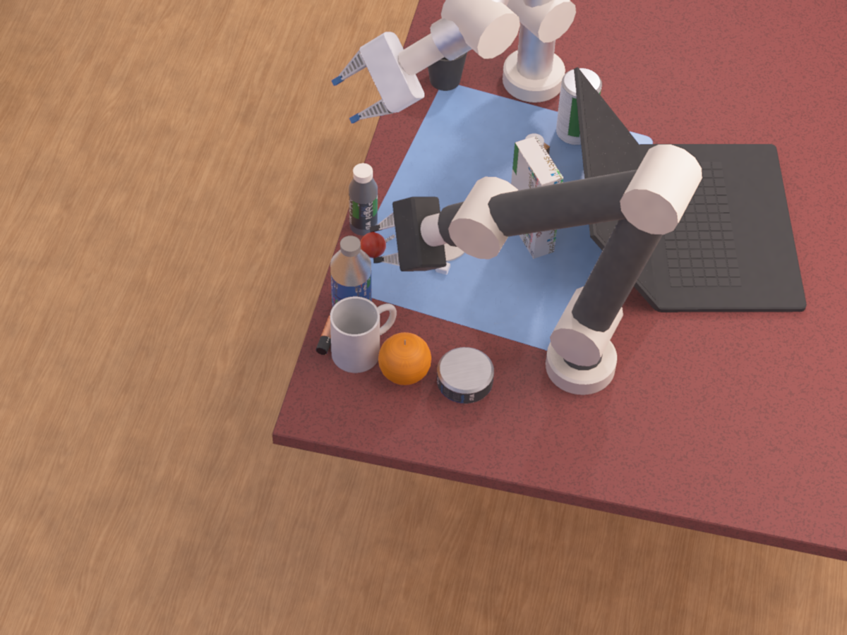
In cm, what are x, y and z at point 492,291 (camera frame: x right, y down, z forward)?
(10.8, -4.0, 270.6)

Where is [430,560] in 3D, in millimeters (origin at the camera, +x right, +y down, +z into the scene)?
(12, 439, 3109)

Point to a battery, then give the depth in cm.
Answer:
(325, 339), 262.2 cm

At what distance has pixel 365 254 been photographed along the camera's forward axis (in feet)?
8.491

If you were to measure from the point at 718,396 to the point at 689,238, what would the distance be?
0.299 metres

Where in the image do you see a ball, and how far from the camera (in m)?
(373, 245), 2.611 m

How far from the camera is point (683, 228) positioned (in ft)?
9.106

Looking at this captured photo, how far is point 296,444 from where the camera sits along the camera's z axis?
2.547m

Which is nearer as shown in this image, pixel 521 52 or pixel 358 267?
pixel 358 267

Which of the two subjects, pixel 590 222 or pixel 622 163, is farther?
pixel 622 163

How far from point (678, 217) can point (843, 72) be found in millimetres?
952

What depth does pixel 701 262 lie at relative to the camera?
2.733m

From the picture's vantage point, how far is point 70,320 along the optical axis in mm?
3421

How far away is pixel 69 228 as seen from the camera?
3.565 meters

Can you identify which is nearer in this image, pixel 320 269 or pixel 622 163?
pixel 622 163

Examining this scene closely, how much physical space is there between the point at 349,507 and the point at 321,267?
57.0cm

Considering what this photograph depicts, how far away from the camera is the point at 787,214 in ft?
9.180

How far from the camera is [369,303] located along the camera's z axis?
2573 millimetres

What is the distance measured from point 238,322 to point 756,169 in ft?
3.646
